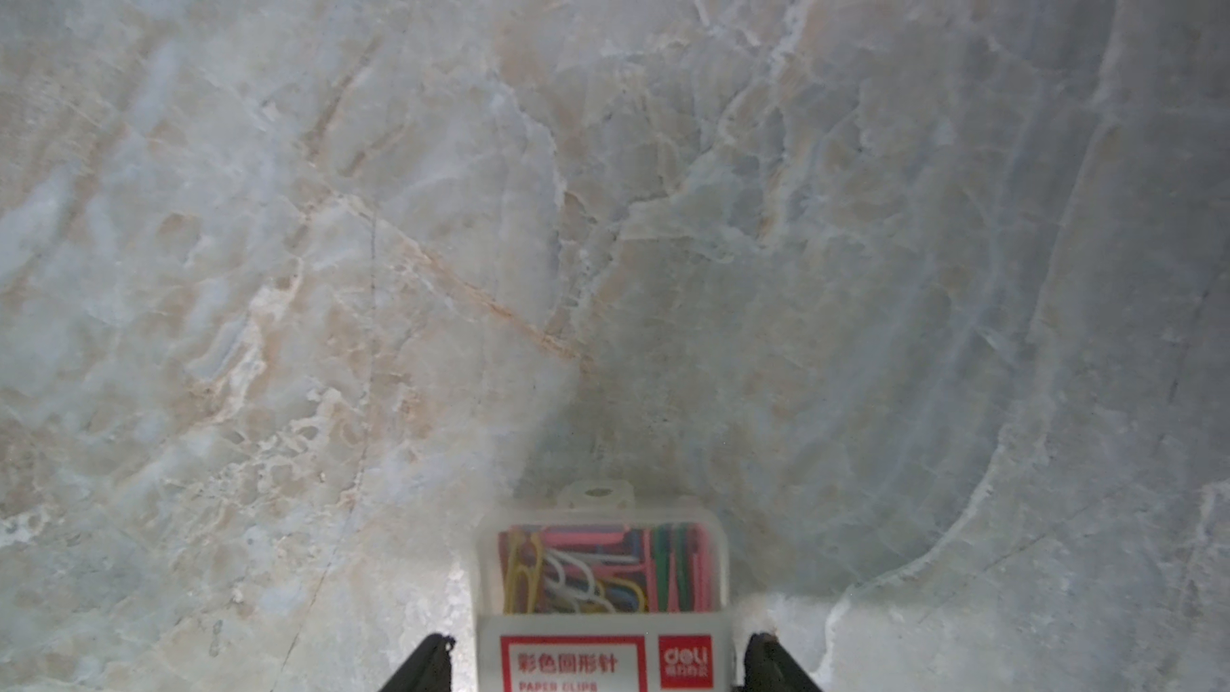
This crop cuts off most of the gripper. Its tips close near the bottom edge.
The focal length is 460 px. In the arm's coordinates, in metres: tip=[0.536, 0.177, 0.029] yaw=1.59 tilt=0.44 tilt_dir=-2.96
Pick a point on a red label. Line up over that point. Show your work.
Red label: pixel (685, 651)
Spot straight below the gripper: (591, 664)
Error right in the image ≈ 0.018 m
Error up in the image ≈ 0.007 m
Image right, in the arm's axes = (cos(yaw), sin(yaw)) = (cos(1.59), sin(1.59)) = (-0.019, 1.000)
Image up, in the arm's axes = (-sin(yaw), cos(yaw)) = (-1.000, -0.019)
Move = error right * image right + error up * image up = 0.018 * (-0.019, 1.000) + 0.007 * (-1.000, -0.019) = (-0.007, 0.018) m
Target = tip + move = (0.536, 0.177) + (-0.007, 0.018) = (0.529, 0.195) m
Distance to move = sqrt((-0.007)^2 + 0.018^2) = 0.019 m
Lined up already (within 0.02 m)? 0.019 < 0.02, so yes
